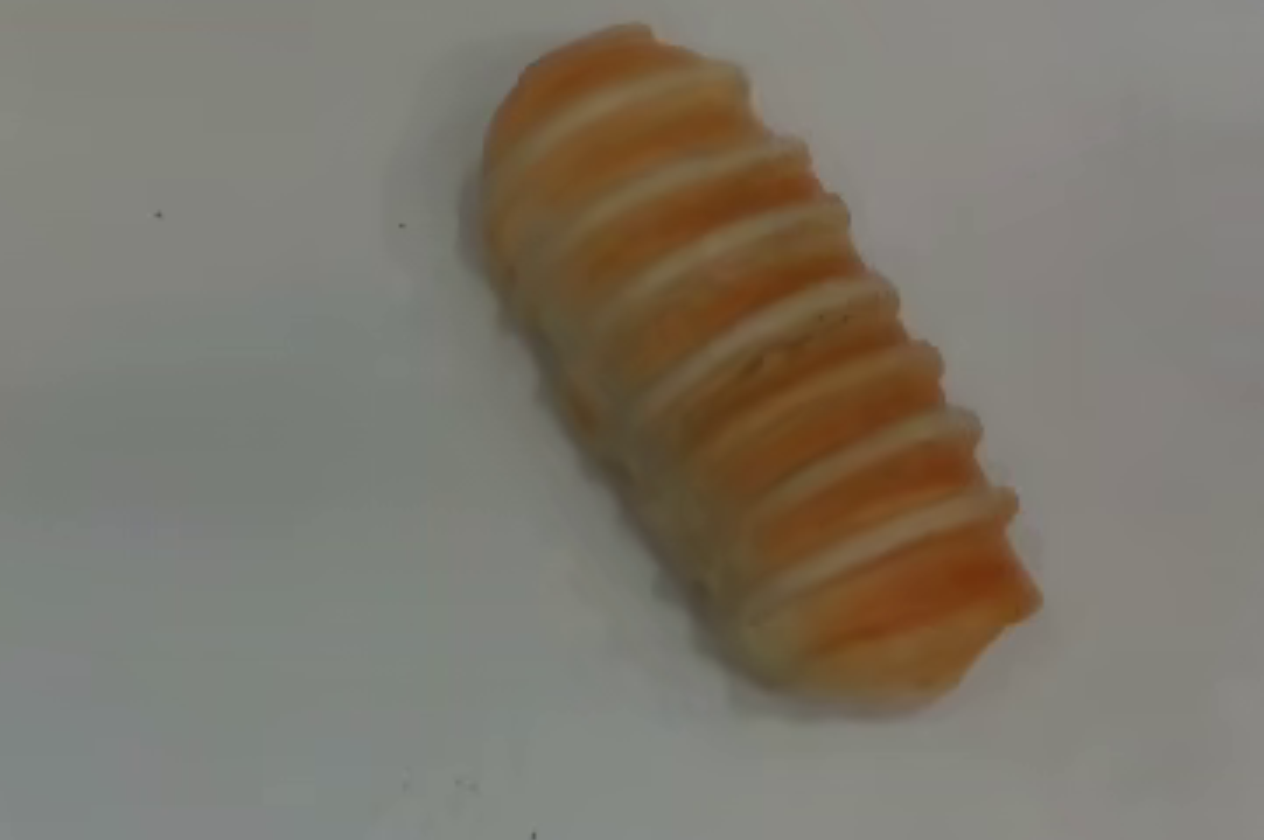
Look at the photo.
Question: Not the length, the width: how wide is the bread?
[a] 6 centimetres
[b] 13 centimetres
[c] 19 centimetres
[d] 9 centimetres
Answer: a

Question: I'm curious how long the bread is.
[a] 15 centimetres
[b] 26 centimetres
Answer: a

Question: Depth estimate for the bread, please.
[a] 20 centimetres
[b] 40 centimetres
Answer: b

